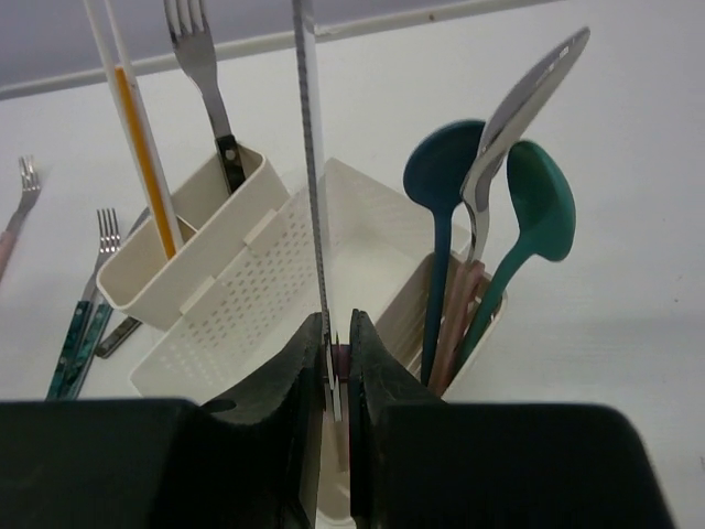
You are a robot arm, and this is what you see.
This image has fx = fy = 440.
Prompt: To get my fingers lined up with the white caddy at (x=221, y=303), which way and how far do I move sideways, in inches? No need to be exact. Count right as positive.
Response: -3

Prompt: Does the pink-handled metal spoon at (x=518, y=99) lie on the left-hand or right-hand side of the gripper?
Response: right

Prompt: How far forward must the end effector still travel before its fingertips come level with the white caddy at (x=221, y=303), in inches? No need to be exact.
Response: 4

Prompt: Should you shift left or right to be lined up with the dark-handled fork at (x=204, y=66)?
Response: left

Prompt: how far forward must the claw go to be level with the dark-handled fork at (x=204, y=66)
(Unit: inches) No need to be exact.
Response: 7

